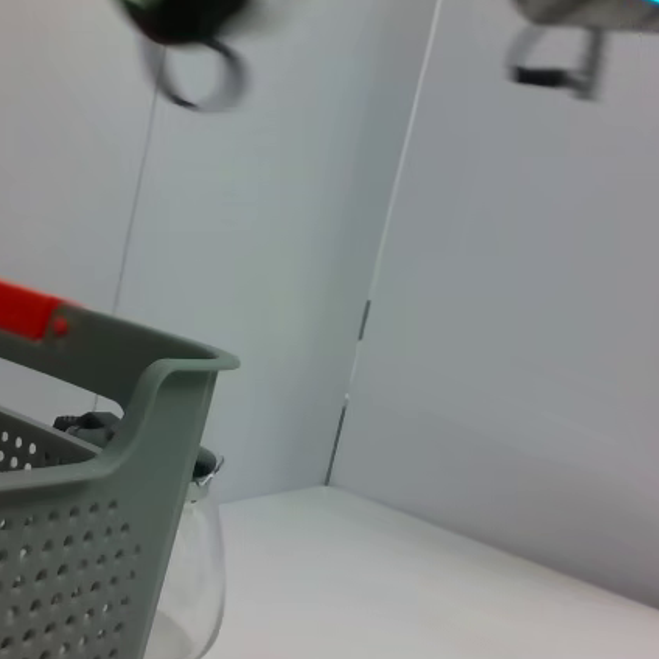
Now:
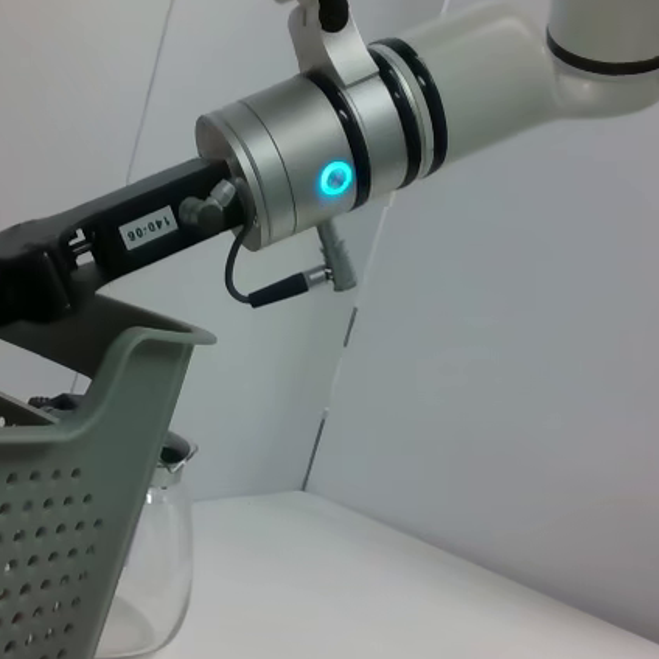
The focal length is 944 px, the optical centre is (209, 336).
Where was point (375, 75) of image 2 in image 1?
moved
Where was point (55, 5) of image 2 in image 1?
[59, 29]
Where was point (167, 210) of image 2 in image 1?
moved
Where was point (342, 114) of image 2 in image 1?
moved
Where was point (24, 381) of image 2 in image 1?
[48, 398]
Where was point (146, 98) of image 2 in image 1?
[153, 112]
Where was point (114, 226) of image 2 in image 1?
moved
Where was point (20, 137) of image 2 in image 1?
[32, 161]
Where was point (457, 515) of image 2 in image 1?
[482, 502]
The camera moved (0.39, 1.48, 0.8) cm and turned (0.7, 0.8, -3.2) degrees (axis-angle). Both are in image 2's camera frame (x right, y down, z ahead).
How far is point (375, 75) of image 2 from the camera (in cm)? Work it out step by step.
Match in image 1: it moved, so can't triangulate
Estimated depth ≈ 36.5 cm
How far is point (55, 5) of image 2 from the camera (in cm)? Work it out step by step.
Match in image 1: (59, 29)
Lens distortion: small
Corrected for the turn = (59, 29) rotated by (-0.7, -0.8, 3.2) degrees = (63, 33)
Parallax in y = 33 − 5 = 28 px
Pixels from centre = 33 − 336 = -303 px
Depth = (focal length × move down − pixels from centre × move ahead) / parallax = (944 × 1.48 − (-303) × 0.8) / 28 = (1397.12 − (-242.4)) / 28 = 1639.52 / 28 = 58.6 cm
